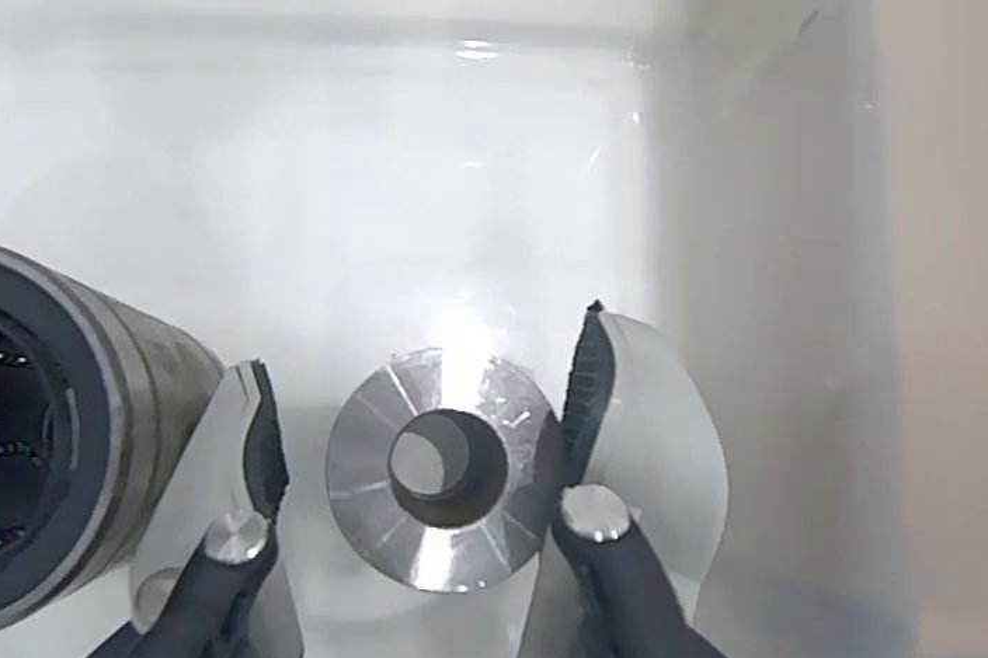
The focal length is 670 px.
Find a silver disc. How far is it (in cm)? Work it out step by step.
Location: (442, 452)
Endpoints: (426, 589), (462, 356)
Size in pixels = sqrt((462 - 426)^2 + (589 - 356)^2) = 236 px
True size: about 3.7 cm
Distance = focal length * true size / size in pixels = 670 * 3.7 / 236 = 10.5 cm
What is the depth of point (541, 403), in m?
0.107
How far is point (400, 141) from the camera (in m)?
0.161
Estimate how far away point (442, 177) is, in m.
0.160
